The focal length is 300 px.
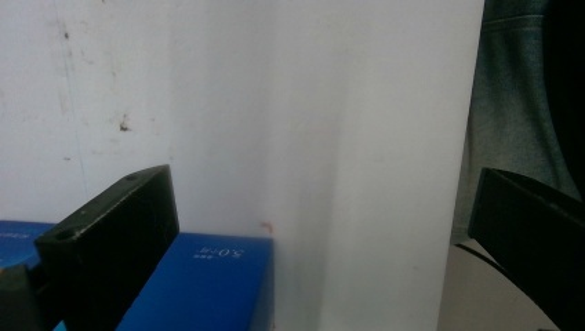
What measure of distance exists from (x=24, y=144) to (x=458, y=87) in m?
0.339

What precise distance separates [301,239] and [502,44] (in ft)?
0.919

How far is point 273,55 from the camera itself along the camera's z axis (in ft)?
0.701

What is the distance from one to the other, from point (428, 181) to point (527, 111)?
159mm

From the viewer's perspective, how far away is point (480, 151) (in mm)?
320

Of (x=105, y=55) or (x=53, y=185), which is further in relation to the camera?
(x=53, y=185)

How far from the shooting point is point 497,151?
0.312m

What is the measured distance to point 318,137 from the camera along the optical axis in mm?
225

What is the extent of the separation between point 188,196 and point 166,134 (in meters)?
0.052

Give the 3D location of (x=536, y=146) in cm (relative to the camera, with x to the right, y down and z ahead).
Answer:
(24.3, -1.9, 29.7)

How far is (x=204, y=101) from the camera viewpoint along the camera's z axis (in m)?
0.224

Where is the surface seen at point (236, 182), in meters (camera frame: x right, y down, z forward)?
(-0.044, 0.013, 0.237)

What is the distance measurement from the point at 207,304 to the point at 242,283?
26mm

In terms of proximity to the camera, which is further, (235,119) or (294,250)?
(294,250)

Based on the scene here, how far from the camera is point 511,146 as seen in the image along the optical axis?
306 millimetres

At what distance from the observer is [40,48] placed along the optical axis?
0.223m

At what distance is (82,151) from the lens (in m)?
0.239

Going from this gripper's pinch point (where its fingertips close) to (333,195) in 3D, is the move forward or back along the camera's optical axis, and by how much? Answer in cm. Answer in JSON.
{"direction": "forward", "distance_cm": 12.1}

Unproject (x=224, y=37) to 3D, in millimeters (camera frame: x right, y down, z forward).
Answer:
(-49, -91, 213)

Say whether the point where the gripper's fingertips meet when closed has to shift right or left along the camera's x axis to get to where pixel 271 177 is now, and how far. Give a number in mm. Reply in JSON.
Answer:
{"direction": "left", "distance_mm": 27}

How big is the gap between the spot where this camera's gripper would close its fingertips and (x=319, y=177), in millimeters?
119

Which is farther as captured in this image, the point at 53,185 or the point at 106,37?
the point at 53,185

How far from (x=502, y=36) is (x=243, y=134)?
0.918 feet

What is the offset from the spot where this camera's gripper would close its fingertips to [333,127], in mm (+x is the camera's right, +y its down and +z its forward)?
(20, -36, 109)

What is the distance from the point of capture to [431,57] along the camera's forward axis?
0.679 feet
